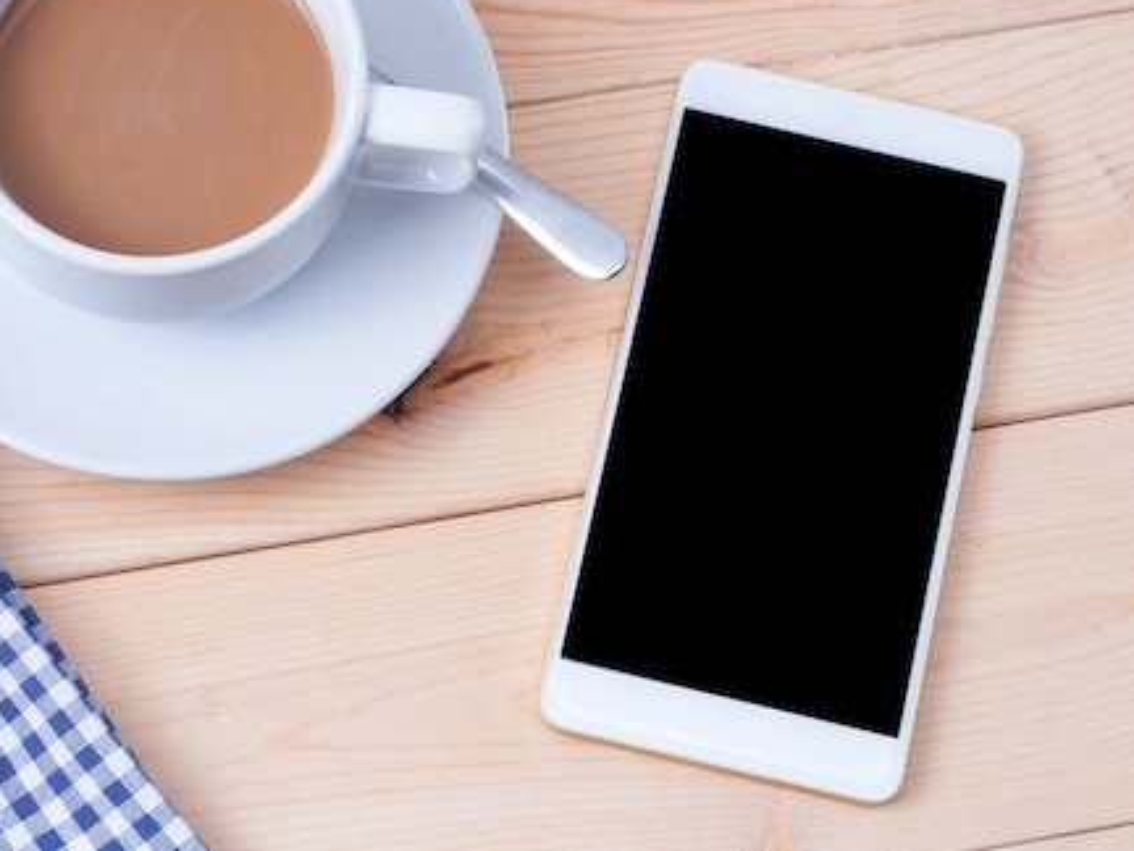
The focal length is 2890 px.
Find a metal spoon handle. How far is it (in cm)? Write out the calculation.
Position in the image: (552, 219)
Endpoints: (479, 161), (620, 269)
Size in the image = √((620 − 479)² + (269 − 161)²) = 178 px
True size ≈ 3.7 cm
Depth = focal length × true size ÷ size in the image = 2890 × 3.7 ÷ 178 = 60.1 cm
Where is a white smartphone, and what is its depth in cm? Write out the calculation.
Position in the image: (786, 434)
Endpoints: (717, 765), (854, 98)
Size in the image = √((854 − 717)² + (765 − 98)²) = 681 px
True size ≈ 14.9 cm
Depth = focal length × true size ÷ size in the image = 2890 × 14.9 ÷ 681 = 63.2 cm
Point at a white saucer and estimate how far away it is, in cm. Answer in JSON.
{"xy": [158, 366], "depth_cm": 60.2}
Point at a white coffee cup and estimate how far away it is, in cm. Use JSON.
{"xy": [295, 229], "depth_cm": 56.9}
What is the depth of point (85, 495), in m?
0.63
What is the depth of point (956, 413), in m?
0.64
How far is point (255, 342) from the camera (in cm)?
60.4
